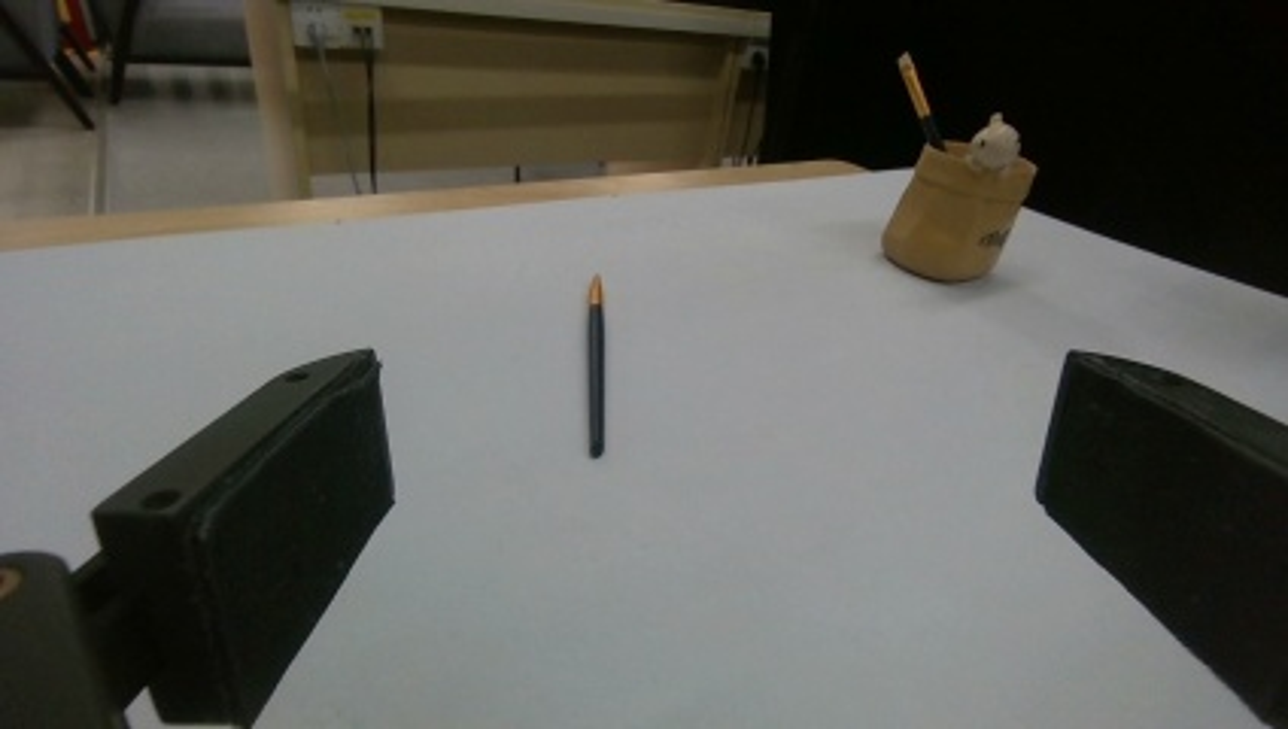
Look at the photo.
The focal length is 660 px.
Let me know the depth of the tan wooden cup located at (949, 223).
(1) 0.423 m
(2) 0.089 m
(3) 0.041 m
(4) 0.194 m
Answer: (1)
The tan wooden cup located at (949, 223) — how wide is it in reality?
(1) 0.231 m
(2) 0.126 m
(3) 0.069 m
(4) 0.038 m
Answer: (3)
What's the range from the camera to the dark pencil located at (596, 287)?
(1) 0.351 m
(2) 0.179 m
Answer: (1)
